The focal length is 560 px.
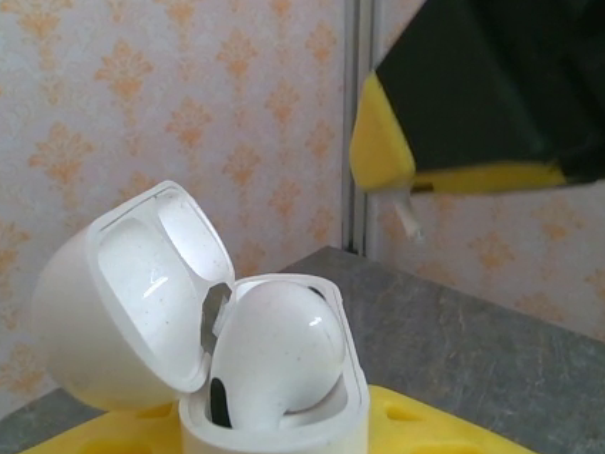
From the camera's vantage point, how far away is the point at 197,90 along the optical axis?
0.570 meters

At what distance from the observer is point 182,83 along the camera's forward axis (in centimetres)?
55.4

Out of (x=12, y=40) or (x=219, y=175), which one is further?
(x=219, y=175)

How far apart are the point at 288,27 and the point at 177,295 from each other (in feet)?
2.054

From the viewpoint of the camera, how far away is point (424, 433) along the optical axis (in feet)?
0.233

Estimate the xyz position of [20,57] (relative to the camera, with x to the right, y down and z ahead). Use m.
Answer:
(-0.224, -0.135, 0.427)

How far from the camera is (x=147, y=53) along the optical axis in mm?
514

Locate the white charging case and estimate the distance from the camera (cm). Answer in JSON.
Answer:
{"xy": [279, 449], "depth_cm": 5.3}

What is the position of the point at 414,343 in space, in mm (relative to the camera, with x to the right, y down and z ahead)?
(118, 122, 600)

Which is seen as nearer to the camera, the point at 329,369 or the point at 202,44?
the point at 329,369

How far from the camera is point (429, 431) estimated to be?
71 millimetres

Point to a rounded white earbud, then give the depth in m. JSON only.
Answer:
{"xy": [279, 350], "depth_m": 0.061}

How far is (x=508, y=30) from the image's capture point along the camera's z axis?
6.11 inches

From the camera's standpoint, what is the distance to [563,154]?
0.476 feet

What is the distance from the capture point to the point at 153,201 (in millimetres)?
82

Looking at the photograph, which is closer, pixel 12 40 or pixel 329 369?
pixel 329 369

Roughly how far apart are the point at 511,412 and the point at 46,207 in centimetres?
44.7

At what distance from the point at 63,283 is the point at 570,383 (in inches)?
22.68

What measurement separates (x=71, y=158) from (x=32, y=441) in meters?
0.244
